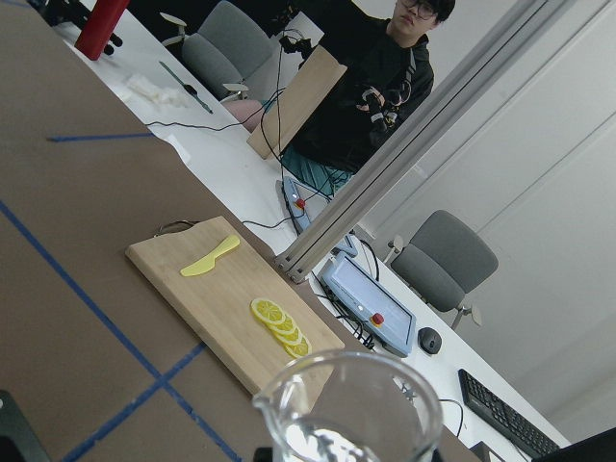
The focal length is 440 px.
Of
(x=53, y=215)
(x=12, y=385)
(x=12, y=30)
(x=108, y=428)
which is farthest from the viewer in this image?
(x=12, y=30)

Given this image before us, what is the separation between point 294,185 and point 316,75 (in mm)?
348

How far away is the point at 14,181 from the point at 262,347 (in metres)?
0.404

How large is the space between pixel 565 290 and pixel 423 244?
903 mm

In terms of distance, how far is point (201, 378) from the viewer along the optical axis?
55.9cm

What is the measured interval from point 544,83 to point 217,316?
7.589 feet

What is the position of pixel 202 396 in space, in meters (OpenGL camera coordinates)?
(-0.130, -0.203, -0.541)

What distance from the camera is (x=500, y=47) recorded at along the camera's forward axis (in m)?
0.650

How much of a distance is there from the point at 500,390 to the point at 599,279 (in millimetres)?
1466

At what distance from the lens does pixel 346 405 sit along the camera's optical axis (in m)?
0.217

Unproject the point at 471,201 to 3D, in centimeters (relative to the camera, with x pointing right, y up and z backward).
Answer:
(92.9, 16.0, -255.5)

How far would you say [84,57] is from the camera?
1171 millimetres

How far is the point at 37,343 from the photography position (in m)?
0.456

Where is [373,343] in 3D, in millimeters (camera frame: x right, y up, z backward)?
(160, -280, -1097)

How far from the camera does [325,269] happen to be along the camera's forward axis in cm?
122.3

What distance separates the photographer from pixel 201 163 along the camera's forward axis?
1199mm

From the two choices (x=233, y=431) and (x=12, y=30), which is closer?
(x=233, y=431)

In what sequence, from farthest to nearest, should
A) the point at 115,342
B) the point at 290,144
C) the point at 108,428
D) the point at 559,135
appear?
the point at 559,135 > the point at 290,144 > the point at 115,342 > the point at 108,428

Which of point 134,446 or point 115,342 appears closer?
point 134,446

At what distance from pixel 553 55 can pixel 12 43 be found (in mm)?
2355

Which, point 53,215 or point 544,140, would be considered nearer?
point 53,215

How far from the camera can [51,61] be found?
86.1cm

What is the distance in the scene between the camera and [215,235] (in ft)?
2.525
